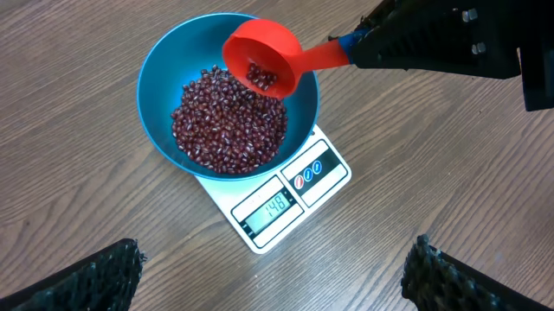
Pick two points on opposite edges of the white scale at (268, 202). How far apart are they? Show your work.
Physical size ≈ 15.1 cm
Opposite edges: (226, 218), (328, 141)
Size in the image = sqrt((328 - 226)^2 + (218 - 141)^2) = 128 px
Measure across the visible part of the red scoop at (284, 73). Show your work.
Physical size ≈ 5.2 cm
Opposite edges: (281, 97), (291, 32)
Size in the image = sqrt((291 - 281)^2 + (97 - 32)^2) = 66 px
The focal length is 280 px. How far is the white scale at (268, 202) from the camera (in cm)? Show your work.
Depth = focal length * physical size / size in the image = 280 * 15.1 / 128 = 33.0 cm
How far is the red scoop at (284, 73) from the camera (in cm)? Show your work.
Depth = focal length * physical size / size in the image = 280 * 5.2 / 66 = 22.1 cm
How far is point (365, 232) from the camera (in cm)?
34.7
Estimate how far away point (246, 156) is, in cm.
28.5
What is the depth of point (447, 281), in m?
0.08
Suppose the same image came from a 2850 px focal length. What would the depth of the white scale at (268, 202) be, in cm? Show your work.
Depth = focal length * physical size / size in the image = 2850 * 15.1 / 128 = 336.2 cm
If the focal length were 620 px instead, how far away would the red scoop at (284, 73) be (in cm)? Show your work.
Depth = focal length * physical size / size in the image = 620 * 5.2 / 66 = 48.8 cm
